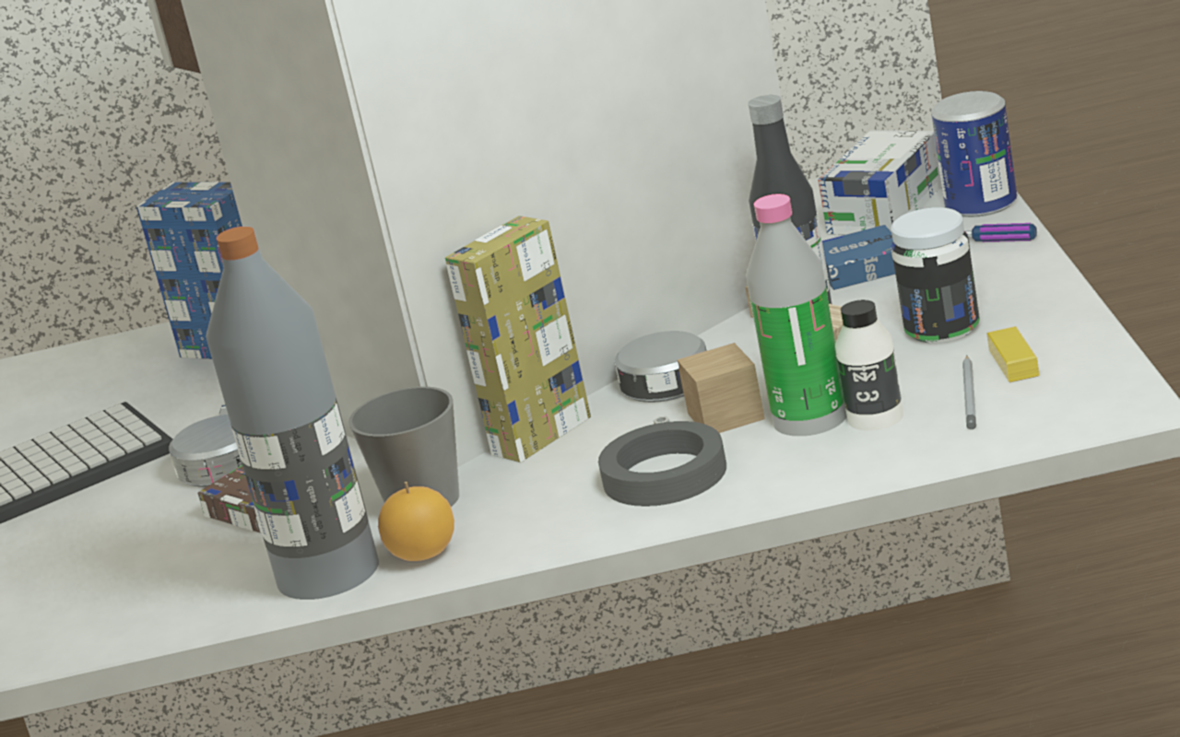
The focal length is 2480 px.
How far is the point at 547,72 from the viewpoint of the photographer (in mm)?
2188

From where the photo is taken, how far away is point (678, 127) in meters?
2.301

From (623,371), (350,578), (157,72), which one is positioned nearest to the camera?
(350,578)

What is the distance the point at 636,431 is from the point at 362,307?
0.268m

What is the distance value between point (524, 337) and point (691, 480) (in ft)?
0.702

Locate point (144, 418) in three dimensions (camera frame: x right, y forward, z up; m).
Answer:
(-0.434, 2.414, -0.049)

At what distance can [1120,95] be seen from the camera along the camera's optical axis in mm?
4671

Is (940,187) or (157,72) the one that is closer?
(940,187)

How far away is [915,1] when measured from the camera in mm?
2858

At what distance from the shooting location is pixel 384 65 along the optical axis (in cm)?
207.5

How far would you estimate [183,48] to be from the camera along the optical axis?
2.286m

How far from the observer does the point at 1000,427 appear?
2.083 metres

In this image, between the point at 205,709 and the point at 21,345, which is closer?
the point at 21,345

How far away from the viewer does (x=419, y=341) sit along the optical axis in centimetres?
215.9

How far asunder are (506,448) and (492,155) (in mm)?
260

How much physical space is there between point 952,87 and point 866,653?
204.8 cm

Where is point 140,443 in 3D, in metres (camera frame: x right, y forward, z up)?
(-0.427, 2.355, -0.071)
